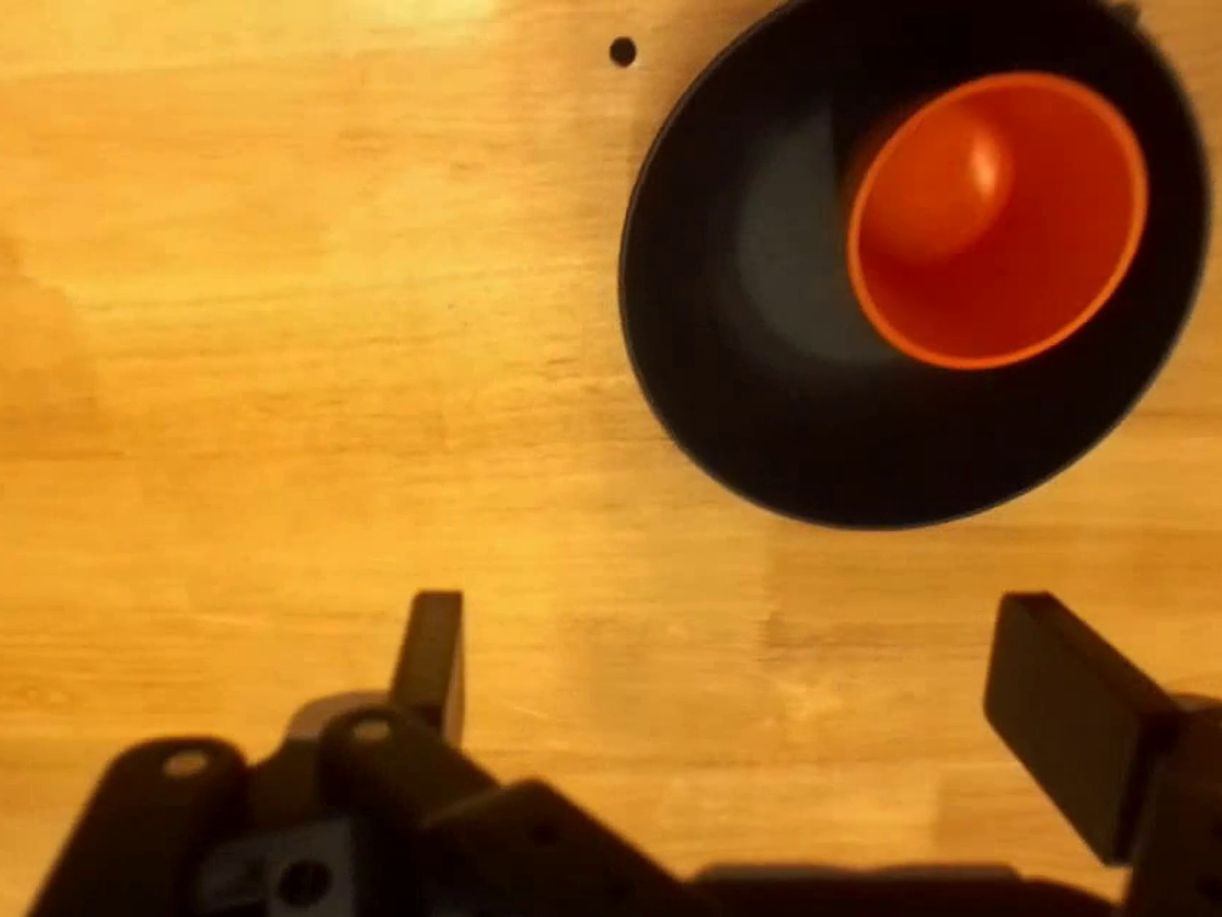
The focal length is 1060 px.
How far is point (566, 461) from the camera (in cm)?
44.1
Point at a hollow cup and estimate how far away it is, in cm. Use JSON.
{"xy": [1031, 259], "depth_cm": 33.6}
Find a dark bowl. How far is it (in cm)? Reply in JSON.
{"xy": [836, 446], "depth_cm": 38.8}
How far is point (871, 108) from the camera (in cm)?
35.0
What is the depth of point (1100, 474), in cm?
41.2
